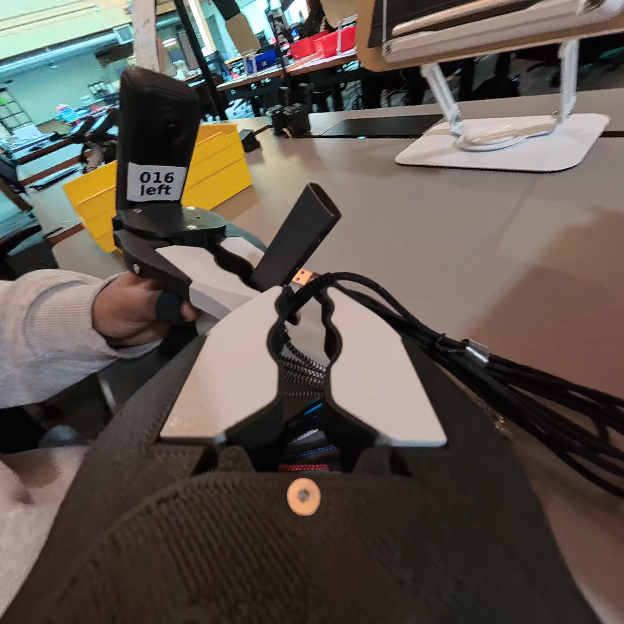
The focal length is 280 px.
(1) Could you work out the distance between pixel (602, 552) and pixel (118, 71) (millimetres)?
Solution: 6543 mm
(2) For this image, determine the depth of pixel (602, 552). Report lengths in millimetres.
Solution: 124 mm
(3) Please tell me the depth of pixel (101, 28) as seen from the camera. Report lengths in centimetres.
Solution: 436.9 cm
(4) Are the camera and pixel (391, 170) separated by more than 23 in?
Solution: no
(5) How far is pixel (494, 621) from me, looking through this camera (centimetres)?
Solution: 4.0 cm
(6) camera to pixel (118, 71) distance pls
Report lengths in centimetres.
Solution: 423.3 cm
